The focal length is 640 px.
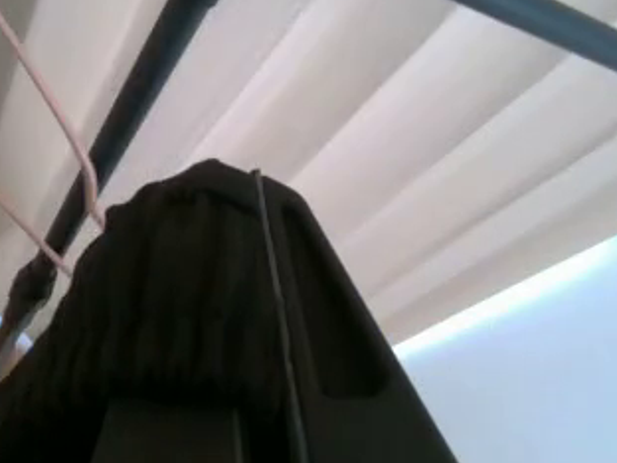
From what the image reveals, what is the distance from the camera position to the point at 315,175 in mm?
906

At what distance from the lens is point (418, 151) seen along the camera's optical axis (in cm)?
89.1

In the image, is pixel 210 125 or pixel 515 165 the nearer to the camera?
pixel 210 125

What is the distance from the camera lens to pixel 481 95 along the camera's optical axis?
0.804m

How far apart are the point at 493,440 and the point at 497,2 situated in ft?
3.716

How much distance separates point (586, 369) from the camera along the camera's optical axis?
1.205m

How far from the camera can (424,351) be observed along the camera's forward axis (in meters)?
1.522

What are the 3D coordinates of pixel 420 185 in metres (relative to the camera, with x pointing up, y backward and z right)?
(0.067, -0.969, 0.157)

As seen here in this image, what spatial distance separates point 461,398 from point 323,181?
707 millimetres

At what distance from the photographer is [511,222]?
43.57 inches

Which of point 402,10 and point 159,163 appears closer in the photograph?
point 402,10

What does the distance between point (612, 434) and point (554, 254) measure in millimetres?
311

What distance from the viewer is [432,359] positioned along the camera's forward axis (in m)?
1.493

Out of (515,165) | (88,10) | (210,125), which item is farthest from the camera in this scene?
(515,165)

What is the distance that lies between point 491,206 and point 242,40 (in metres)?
0.538

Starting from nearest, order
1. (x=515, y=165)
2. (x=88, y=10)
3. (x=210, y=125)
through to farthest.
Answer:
(x=88, y=10) → (x=210, y=125) → (x=515, y=165)

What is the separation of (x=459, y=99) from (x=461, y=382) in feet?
2.583

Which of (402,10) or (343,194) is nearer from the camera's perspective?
(402,10)

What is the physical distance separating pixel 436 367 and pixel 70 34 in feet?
3.654

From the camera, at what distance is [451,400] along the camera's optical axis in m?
1.425

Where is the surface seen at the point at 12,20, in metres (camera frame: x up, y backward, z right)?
(0.214, -0.598, -0.297)

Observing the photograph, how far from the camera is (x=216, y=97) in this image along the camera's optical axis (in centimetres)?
74.5

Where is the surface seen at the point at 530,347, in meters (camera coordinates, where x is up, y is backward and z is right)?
(-0.221, -1.303, 0.414)
